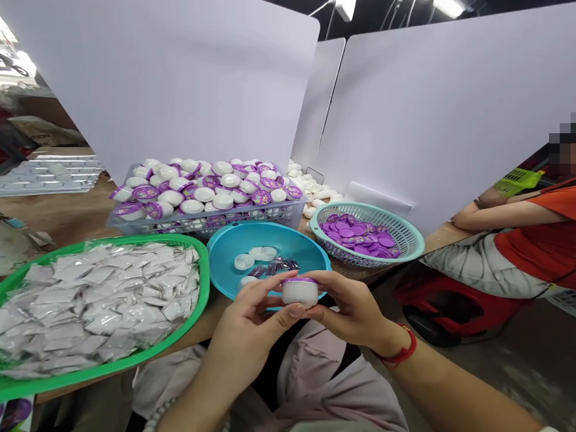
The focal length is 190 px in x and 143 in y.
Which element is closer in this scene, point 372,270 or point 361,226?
point 372,270

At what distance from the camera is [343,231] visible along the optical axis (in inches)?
23.57

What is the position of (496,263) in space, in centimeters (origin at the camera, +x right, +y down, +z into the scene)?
(84.2, 25.6, 73.7)

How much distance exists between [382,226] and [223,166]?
0.53m

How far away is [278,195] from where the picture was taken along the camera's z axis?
447 millimetres

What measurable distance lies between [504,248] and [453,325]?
24.76 inches

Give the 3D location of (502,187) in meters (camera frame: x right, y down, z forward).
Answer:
(1.210, -0.215, 1.042)

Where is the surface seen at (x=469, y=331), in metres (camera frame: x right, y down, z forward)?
(0.956, 0.803, 0.957)

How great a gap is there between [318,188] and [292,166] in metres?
0.22

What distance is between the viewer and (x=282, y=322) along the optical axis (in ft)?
0.60

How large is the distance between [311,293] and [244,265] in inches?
10.70

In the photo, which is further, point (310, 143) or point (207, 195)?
point (310, 143)

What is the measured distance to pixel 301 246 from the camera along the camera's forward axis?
0.47 meters

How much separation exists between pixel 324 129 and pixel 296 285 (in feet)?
2.62

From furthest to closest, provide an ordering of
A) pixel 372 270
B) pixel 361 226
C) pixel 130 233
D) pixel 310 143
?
pixel 310 143 → pixel 361 226 → pixel 372 270 → pixel 130 233

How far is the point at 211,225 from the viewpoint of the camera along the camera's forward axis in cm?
45.7

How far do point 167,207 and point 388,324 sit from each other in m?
0.42

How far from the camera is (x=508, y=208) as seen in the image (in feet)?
2.11

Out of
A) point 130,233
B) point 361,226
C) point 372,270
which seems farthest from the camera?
point 361,226

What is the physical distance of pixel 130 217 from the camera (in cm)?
35.2

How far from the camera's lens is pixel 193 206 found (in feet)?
1.29

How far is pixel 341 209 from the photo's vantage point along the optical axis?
0.75 m

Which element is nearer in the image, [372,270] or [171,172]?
[171,172]
